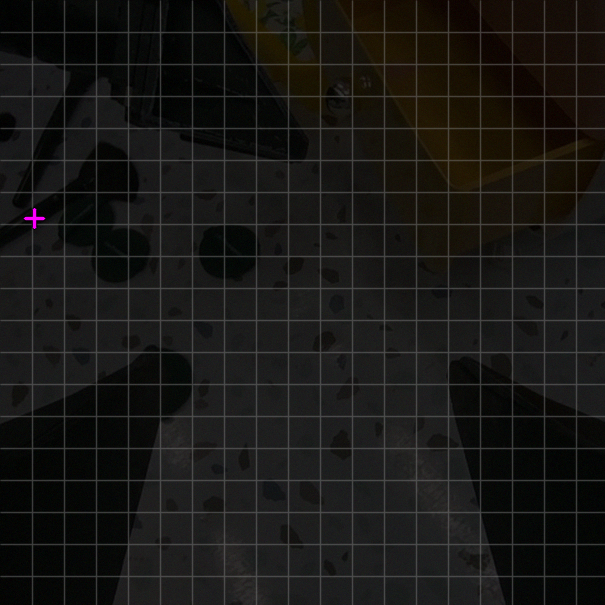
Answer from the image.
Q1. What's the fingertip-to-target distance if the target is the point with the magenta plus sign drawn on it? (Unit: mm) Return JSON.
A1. {"estimate_mm": 403}

